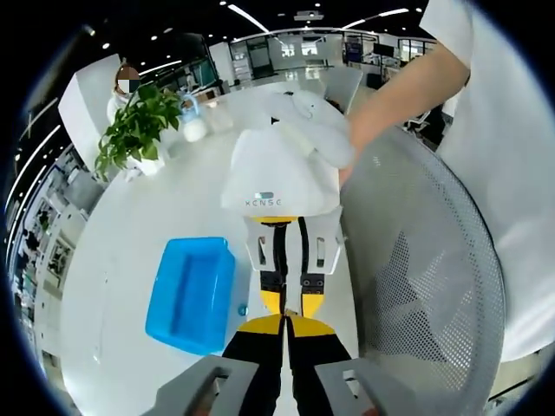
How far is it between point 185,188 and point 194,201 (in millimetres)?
85

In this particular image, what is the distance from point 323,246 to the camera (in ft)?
0.502

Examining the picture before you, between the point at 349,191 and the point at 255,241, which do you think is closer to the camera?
the point at 255,241

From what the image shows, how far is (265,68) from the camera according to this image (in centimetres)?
371.3

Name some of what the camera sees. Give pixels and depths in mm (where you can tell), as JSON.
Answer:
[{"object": "bluish washer", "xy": [244, 308], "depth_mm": 243}, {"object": "potted plant", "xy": [134, 130]}, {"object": "blue container", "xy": [192, 295], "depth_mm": 259}]

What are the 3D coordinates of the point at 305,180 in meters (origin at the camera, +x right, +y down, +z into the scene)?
(0.009, -0.021, 0.086)

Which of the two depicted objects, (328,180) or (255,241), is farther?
(255,241)

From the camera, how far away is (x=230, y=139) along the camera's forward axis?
0.570m

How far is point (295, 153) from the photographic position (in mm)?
82

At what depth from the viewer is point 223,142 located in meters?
0.566

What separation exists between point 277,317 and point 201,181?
0.444m

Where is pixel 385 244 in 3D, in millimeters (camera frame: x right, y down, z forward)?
(141, 29, 235)

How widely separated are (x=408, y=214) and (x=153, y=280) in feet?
1.514

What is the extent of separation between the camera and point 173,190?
45.2 cm

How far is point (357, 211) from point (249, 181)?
24.8cm

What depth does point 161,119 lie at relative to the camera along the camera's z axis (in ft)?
1.377

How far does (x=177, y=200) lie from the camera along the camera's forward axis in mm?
417

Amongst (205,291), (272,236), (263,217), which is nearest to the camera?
(263,217)
